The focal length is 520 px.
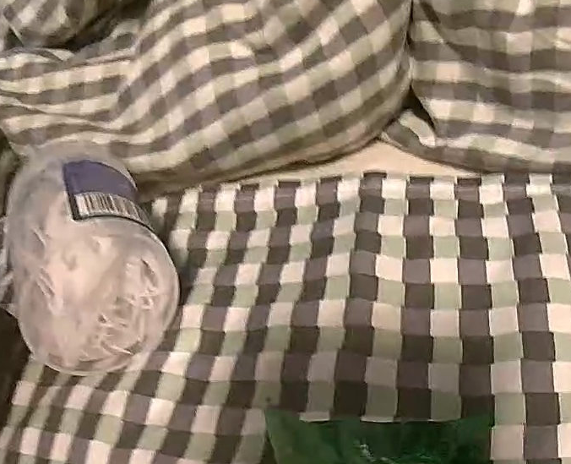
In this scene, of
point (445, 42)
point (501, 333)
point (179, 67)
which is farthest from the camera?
point (179, 67)

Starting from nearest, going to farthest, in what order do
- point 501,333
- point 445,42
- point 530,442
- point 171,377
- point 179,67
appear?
point 530,442 → point 501,333 → point 171,377 → point 445,42 → point 179,67

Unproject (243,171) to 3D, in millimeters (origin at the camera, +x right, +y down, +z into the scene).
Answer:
(-20, -28, 243)

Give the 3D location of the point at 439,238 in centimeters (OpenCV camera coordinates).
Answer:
(5.4, 0.2, 17.9)

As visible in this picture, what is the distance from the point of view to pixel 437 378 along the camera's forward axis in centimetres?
14.2

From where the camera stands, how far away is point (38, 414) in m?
0.180

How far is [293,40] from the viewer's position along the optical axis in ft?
0.705

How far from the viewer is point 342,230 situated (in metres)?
0.196

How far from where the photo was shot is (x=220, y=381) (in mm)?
166

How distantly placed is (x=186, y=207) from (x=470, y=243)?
12.9 centimetres

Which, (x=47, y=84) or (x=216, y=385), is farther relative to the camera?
(x=47, y=84)

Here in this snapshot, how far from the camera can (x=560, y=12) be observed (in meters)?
0.170

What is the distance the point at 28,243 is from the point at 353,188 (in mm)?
137

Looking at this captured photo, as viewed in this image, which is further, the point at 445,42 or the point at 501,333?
the point at 445,42

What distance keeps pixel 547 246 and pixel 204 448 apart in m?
0.130

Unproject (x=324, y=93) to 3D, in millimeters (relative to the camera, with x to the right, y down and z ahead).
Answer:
(14, -60, 220)

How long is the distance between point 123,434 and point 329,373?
0.241 feet

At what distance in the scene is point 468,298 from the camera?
0.159 metres

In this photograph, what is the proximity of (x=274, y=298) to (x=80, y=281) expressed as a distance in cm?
7.6

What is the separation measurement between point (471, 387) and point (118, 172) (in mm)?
162

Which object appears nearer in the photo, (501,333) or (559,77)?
(501,333)

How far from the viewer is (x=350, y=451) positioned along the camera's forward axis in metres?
0.100

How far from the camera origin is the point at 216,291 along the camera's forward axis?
0.199 metres
